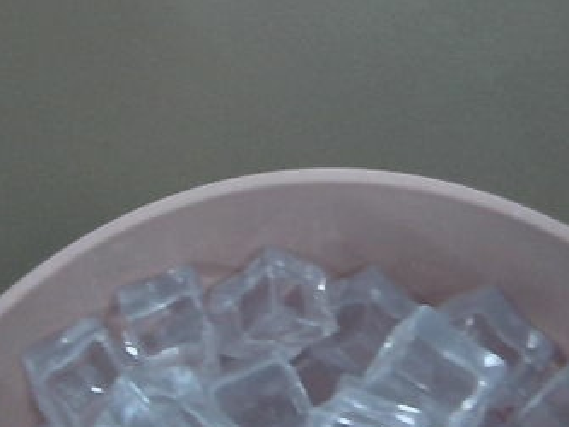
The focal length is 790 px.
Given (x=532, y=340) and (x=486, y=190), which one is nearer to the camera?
(x=532, y=340)

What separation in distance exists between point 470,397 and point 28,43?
0.727 ft

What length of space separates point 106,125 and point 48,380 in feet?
0.444

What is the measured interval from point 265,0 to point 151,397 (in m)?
0.180

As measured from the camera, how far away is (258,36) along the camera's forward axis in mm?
310

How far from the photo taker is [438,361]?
19.2 cm

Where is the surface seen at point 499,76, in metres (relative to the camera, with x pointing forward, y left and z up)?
(0.299, -0.082, 0.052)

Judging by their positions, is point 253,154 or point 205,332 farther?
point 253,154

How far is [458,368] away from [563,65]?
0.512 ft

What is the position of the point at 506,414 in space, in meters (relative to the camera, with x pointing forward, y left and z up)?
(0.189, -0.052, -0.047)

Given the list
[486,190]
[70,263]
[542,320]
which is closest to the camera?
[70,263]

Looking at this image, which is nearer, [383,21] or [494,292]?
[494,292]

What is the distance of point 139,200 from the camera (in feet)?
0.945

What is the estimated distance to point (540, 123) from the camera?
292 mm

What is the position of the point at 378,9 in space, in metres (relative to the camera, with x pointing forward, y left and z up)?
(0.312, -0.037, 0.081)

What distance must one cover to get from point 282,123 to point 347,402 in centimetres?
13.3

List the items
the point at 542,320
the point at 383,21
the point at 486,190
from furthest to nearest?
the point at 383,21 > the point at 486,190 > the point at 542,320

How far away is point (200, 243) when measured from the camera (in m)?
0.191

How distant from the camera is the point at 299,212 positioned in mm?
193

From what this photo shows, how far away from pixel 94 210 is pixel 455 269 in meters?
0.142

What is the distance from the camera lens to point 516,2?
31.0 cm

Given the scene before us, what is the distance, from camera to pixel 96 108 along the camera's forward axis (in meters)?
0.302

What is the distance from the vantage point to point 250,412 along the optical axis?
193mm
